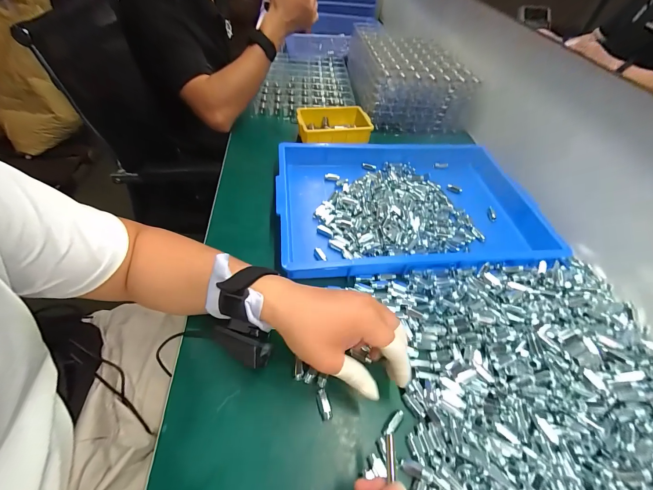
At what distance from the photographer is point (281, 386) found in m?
0.312

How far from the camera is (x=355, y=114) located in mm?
613

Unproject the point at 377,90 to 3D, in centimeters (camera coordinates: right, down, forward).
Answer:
(11.0, -33.4, 61.4)

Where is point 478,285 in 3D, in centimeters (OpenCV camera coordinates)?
(21.2, 5.6, 39.4)

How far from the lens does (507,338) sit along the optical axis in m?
0.347

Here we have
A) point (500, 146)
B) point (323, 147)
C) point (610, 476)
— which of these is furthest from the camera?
point (500, 146)

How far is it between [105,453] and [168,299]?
0.729ft

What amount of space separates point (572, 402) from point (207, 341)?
408 millimetres

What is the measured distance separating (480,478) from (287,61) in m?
1.043

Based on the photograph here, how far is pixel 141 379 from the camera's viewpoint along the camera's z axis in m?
0.391

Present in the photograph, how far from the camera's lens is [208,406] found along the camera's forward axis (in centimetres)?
29.3

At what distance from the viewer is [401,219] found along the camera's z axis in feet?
1.454

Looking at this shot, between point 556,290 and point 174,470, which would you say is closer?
point 174,470

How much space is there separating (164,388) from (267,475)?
233mm

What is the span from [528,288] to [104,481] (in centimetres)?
58.9

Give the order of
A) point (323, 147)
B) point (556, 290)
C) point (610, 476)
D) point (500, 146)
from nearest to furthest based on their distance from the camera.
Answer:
1. point (610, 476)
2. point (556, 290)
3. point (323, 147)
4. point (500, 146)

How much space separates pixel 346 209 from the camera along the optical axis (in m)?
0.472

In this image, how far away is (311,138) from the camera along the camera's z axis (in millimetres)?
568

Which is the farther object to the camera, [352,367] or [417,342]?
[417,342]

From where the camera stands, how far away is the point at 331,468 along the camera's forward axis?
0.269m

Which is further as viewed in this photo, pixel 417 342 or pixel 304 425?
pixel 417 342

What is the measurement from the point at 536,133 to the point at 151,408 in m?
0.850

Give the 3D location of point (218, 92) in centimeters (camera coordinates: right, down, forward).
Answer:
(-21.0, -29.7, 55.3)
